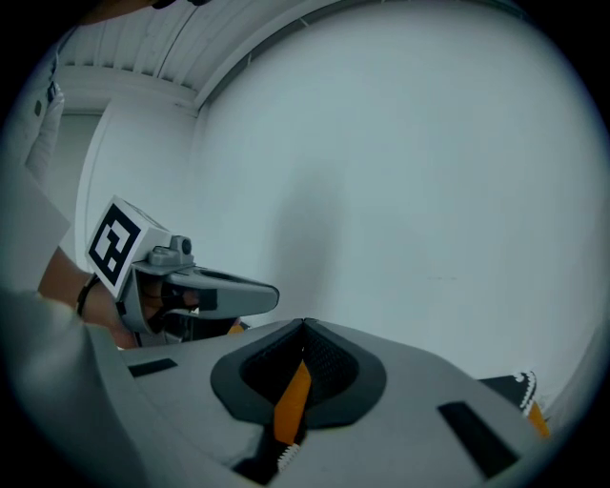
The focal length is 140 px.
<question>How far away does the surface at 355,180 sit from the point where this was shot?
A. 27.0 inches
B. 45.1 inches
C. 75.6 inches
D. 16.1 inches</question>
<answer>D.</answer>
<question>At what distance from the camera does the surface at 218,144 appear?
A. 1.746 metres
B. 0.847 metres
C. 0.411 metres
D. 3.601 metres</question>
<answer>B.</answer>
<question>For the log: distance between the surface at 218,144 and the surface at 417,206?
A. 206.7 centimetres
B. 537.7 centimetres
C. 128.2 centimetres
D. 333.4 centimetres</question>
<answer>C.</answer>
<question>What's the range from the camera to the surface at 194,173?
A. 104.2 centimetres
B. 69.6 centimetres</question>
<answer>A.</answer>
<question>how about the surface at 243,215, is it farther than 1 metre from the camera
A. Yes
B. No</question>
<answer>B.</answer>
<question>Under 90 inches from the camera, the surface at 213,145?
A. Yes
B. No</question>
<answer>A.</answer>
